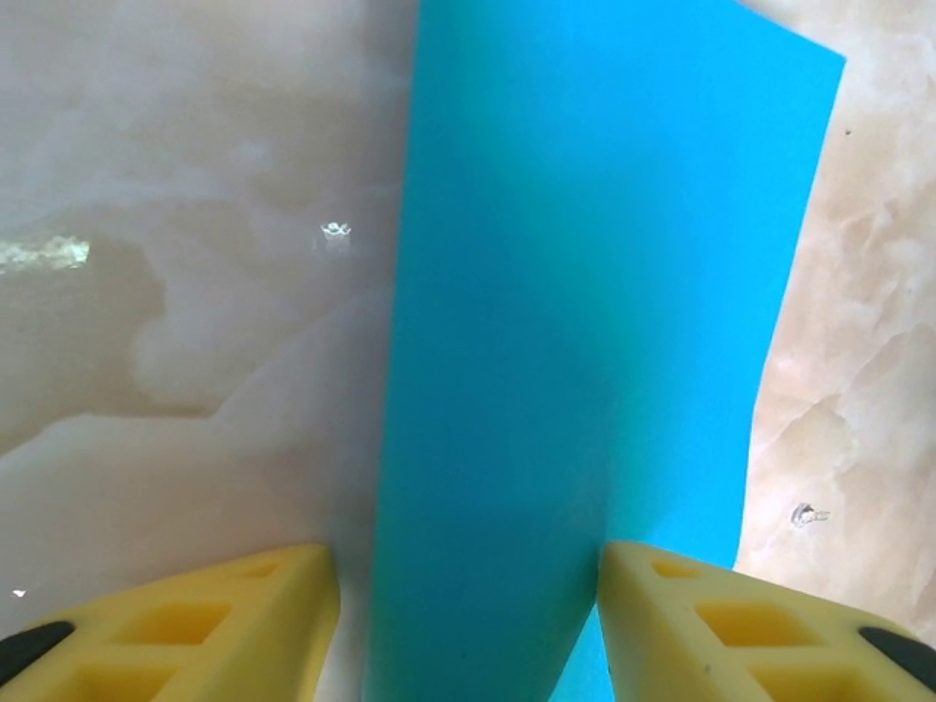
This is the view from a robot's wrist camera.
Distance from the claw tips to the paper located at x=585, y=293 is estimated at 5 cm.
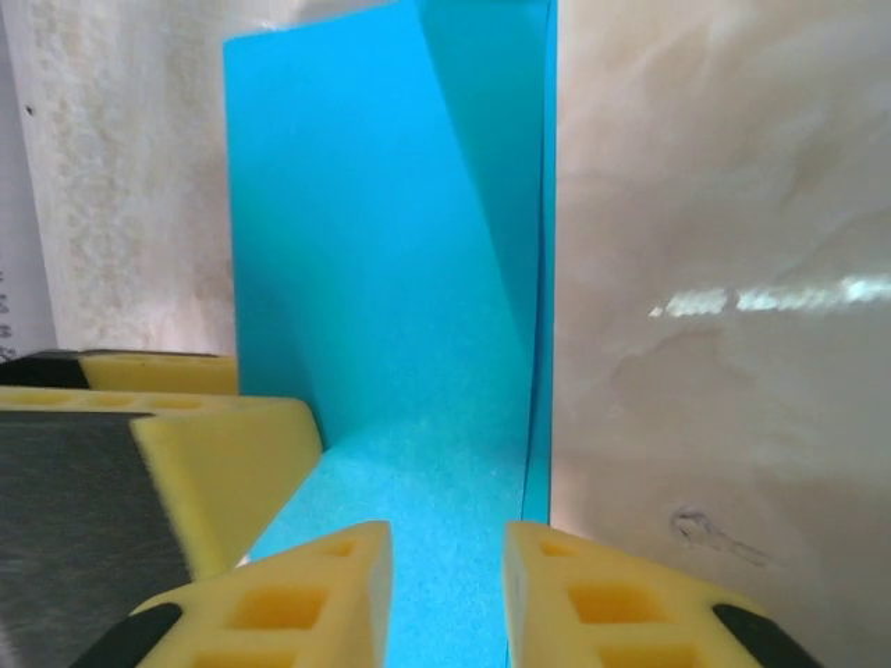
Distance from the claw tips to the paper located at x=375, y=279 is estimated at 6 cm.
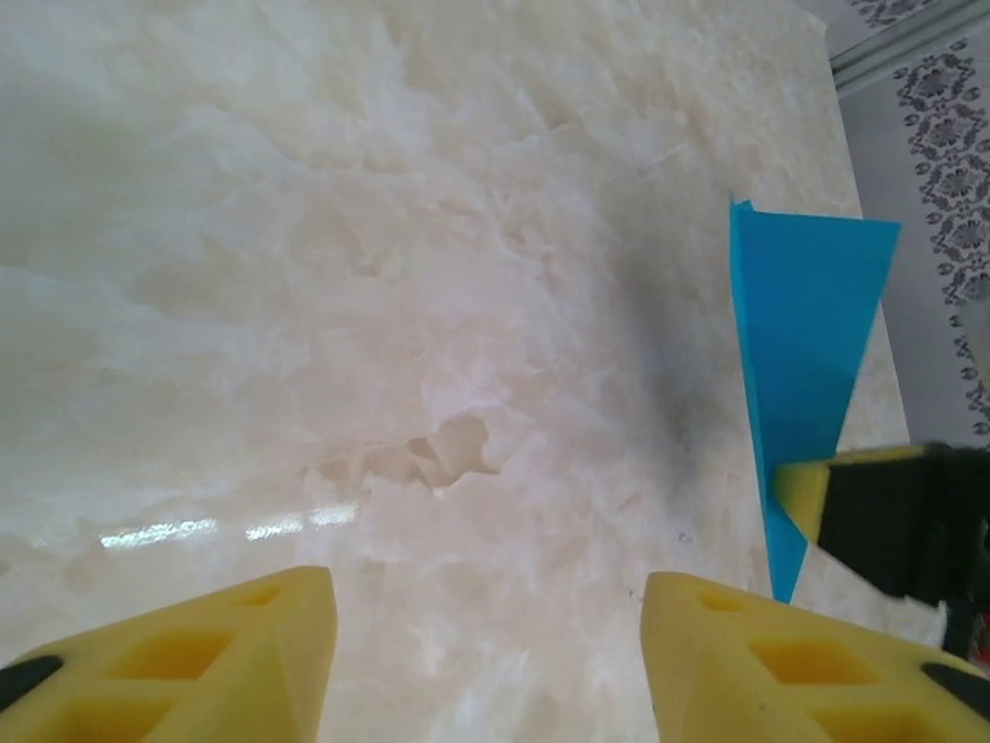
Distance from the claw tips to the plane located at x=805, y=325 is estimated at 24 cm.
